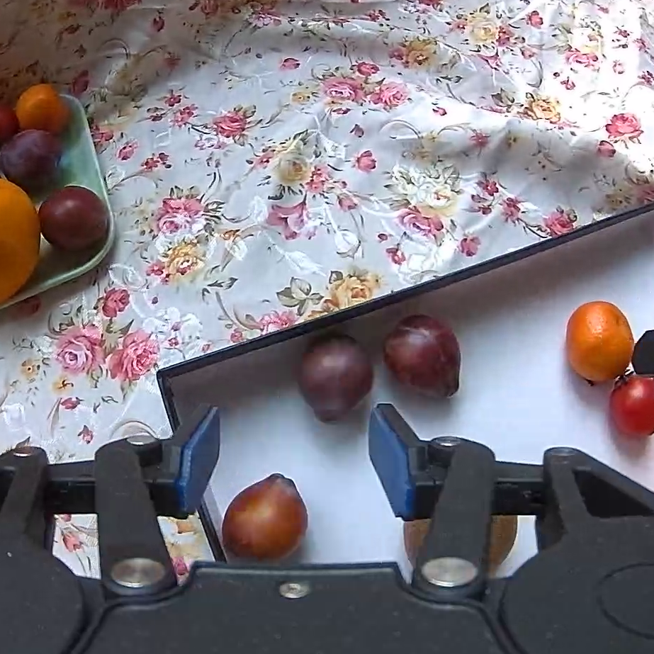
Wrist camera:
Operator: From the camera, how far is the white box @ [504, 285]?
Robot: 27.4 centimeters
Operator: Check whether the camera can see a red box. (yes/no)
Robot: No
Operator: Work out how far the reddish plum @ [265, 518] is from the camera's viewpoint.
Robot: 20.1 centimeters
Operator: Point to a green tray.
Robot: [81, 165]
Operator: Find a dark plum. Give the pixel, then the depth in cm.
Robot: [336, 375], 22.7 centimeters
